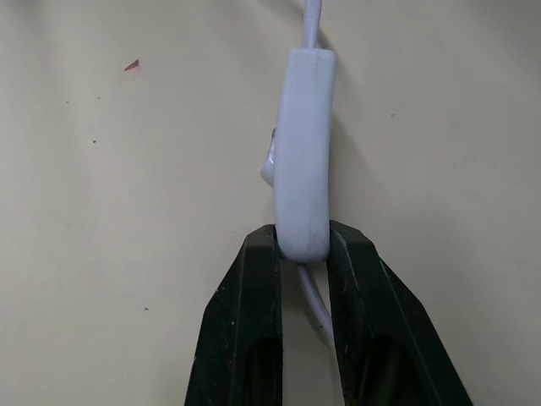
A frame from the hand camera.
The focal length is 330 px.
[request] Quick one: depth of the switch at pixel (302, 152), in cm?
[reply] 8.5 cm
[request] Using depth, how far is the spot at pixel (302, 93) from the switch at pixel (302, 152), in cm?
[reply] 1.6 cm
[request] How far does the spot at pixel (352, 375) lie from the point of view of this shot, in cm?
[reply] 6.8 cm
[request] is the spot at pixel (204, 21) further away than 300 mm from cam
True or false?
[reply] false
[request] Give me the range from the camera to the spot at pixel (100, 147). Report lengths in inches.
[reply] 5.2 in
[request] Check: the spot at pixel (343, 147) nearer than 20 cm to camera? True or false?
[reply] true
